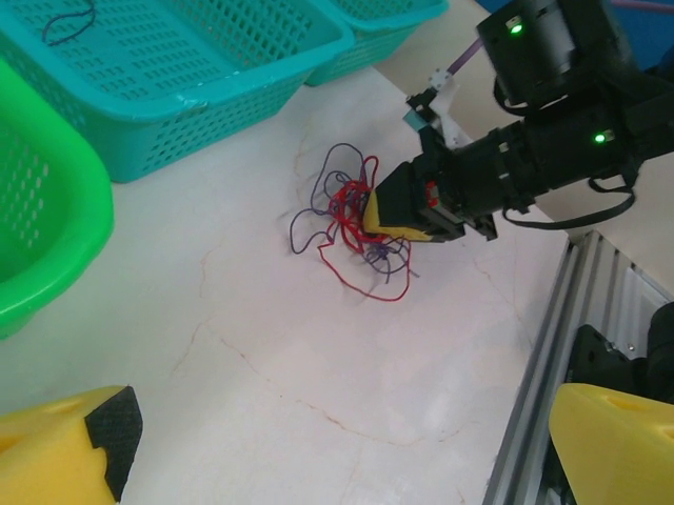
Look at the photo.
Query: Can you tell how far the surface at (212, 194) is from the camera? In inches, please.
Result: ~13.3 inches
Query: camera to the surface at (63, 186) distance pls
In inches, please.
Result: ~7.5 inches
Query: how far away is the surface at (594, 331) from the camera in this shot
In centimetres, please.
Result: ~45.1 centimetres
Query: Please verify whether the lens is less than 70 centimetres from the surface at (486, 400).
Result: yes
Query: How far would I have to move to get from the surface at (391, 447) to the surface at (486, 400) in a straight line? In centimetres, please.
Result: ~10.5 centimetres
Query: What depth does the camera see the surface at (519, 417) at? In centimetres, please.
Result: ~34.8 centimetres
